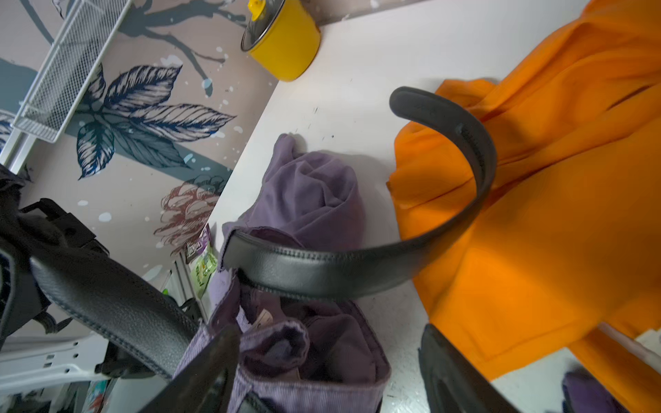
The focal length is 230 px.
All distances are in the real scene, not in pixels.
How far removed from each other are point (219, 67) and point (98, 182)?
1.298 feet

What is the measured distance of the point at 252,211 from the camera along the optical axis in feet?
1.591

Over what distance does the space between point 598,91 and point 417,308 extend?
0.769ft

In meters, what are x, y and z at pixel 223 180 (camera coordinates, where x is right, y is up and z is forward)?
(-0.331, 0.068, 0.729)

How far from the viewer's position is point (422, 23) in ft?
1.265

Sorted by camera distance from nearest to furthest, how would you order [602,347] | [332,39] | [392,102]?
[602,347], [392,102], [332,39]

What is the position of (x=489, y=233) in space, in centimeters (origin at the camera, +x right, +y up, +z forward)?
(13.8, -2.3, 19.9)

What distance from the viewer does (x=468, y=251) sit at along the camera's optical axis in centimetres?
20.9

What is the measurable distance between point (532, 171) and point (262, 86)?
701 mm

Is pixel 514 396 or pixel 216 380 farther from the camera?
pixel 514 396

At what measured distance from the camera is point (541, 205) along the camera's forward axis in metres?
0.173

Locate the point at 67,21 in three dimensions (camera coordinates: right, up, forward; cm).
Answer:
(-47.0, 30.5, 41.5)

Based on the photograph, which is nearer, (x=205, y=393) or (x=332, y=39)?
(x=205, y=393)

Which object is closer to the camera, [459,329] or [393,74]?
[459,329]

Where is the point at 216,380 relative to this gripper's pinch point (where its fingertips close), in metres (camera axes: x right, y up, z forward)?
(-0.039, -0.006, -0.015)

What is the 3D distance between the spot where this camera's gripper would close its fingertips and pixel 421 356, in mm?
38

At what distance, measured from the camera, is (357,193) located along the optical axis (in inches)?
11.69

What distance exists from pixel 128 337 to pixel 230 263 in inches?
2.68

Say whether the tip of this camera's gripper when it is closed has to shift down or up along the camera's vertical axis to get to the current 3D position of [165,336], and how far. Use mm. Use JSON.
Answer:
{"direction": "down", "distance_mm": 27}

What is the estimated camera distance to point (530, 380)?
0.616ft

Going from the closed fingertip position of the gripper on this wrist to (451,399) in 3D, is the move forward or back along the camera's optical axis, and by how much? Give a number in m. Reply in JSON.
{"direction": "back", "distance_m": 0.020}

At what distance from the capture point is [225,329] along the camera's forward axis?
0.286 ft

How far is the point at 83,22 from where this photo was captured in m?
0.425

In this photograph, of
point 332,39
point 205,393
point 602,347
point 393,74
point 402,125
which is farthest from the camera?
point 332,39

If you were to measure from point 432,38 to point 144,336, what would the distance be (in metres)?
0.474

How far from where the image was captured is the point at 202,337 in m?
0.138

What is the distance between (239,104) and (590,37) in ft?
2.298
